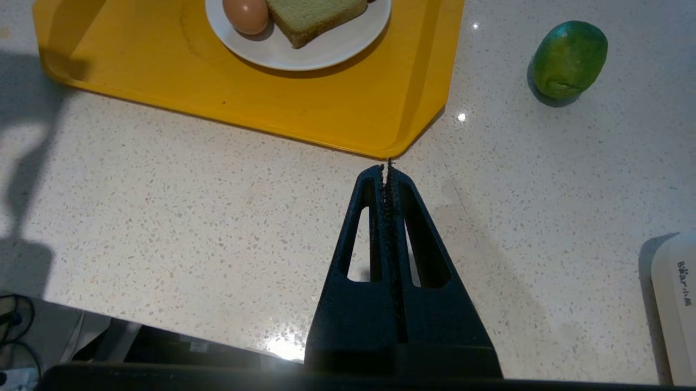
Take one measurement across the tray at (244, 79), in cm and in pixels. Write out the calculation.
Actual size ≈ 39.3 cm
Endpoints: (54, 79), (449, 79)
Size in the image = 449 - 54 = 395 px
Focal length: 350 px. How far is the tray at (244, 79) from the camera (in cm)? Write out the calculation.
Depth = focal length × actual size / size in the image = 350 × 39.3 / 395 = 34.8 cm
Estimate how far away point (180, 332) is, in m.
0.285
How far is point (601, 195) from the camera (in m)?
0.337
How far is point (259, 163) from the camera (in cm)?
33.5
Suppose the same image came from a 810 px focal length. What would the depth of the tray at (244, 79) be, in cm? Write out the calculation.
Depth = focal length × actual size / size in the image = 810 × 39.3 / 395 = 80.6 cm
